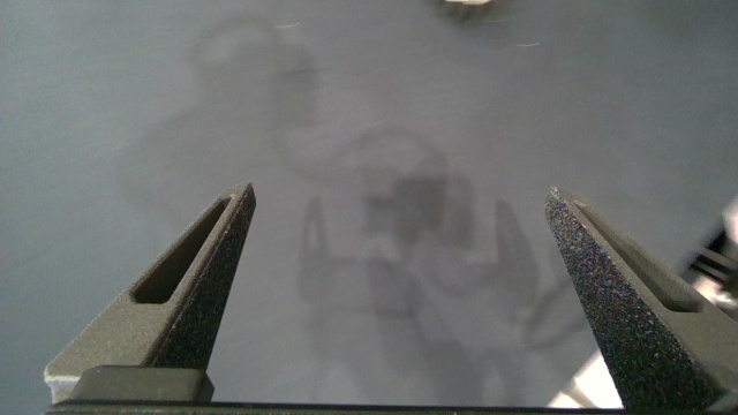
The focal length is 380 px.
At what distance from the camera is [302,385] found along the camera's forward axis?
0.223 m

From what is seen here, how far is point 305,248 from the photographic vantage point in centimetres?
21.7

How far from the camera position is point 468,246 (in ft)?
0.698

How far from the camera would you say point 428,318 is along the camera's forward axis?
21.7 centimetres

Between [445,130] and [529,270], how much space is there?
0.304 feet

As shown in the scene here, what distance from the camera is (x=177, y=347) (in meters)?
0.074

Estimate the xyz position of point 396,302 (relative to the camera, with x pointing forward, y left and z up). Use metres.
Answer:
(0.217, -0.016, -0.055)

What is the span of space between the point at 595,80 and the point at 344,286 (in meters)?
0.181

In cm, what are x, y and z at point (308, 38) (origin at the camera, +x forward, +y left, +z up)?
(20.7, 3.3, 9.3)

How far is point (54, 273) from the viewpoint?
0.224m

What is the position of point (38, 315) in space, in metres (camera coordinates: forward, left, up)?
(0.226, 0.201, -0.066)

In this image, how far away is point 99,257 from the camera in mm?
222

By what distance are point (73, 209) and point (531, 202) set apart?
10.51 inches

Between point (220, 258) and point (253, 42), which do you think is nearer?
point (220, 258)

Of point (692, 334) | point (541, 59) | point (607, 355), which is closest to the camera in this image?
point (692, 334)

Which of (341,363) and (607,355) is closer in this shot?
(607,355)

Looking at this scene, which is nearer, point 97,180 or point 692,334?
point 692,334

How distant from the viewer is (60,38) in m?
0.213

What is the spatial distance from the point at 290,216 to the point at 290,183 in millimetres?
19

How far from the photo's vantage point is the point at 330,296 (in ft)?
0.716

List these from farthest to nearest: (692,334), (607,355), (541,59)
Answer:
(541,59), (607,355), (692,334)

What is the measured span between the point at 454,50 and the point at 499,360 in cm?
17.8

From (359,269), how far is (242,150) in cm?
9.5
